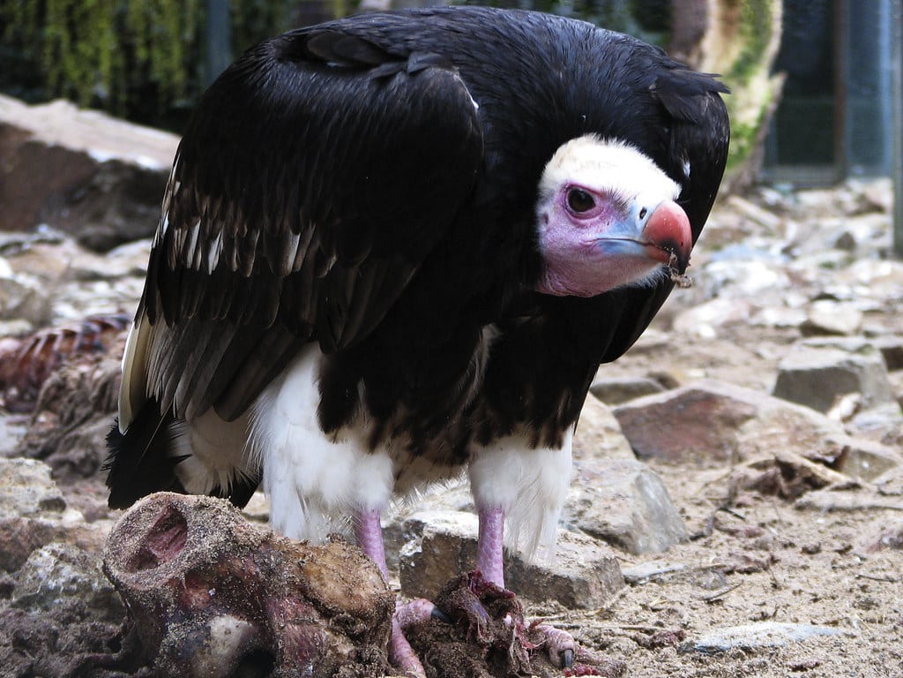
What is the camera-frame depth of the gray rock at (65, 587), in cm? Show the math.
Opposite edges: (11, 592), (122, 606)
True span across the line of sight ≈ 26.5 cm
Apparent span = √((122 - 11)² + (606 - 592)²) = 112 px
Focal length ≈ 1180 px
Depth = focal length × true span / apparent span = 1180 × 26.5 / 112 = 279.2 cm
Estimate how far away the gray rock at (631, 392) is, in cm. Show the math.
Opposite edges: (592, 394), (661, 385)
True span across the line of sight ≈ 35.0 cm
Apparent span = √((661 - 592)² + (394 - 385)²) = 70 px
Depth = focal length × true span / apparent span = 1180 × 35.0 / 70 = 590.0 cm
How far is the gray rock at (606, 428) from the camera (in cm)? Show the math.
Opposite edges: (591, 393), (591, 459)
True span across the line of sight ≈ 26.6 cm
Apparent span = 459 - 393 = 66 px
Depth = focal length × true span / apparent span = 1180 × 26.6 / 66 = 475.6 cm
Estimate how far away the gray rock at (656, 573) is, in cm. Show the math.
Opposite edges: (624, 580), (689, 565)
True span across the line of sight ≈ 20.8 cm
Apparent span = √((689 - 624)² + (580 - 565)²) = 67 px
Depth = focal length × true span / apparent span = 1180 × 20.8 / 67 = 366.3 cm
